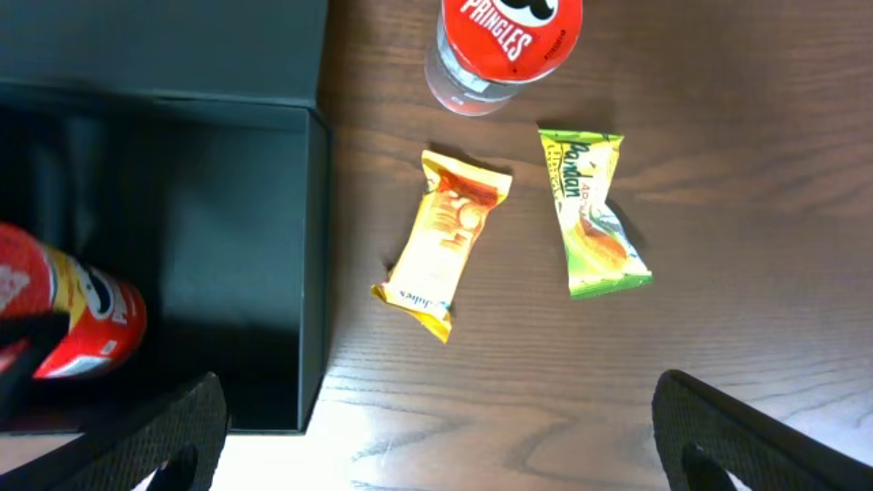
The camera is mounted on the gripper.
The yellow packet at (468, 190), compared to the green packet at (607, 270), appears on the left side in the image.
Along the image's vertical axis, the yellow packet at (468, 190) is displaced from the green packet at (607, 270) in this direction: up.
